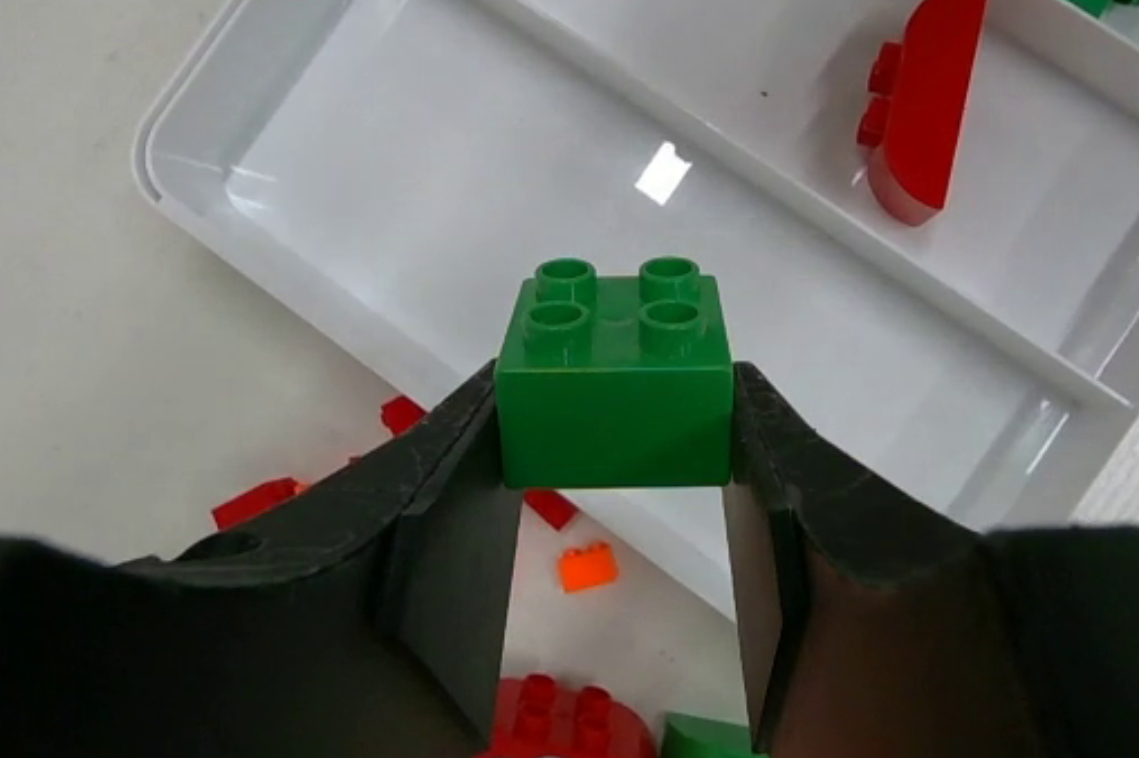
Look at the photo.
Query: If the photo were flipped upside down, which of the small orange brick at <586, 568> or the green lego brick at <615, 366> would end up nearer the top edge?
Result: the small orange brick
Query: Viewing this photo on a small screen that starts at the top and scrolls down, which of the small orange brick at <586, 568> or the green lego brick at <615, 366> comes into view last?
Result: the small orange brick
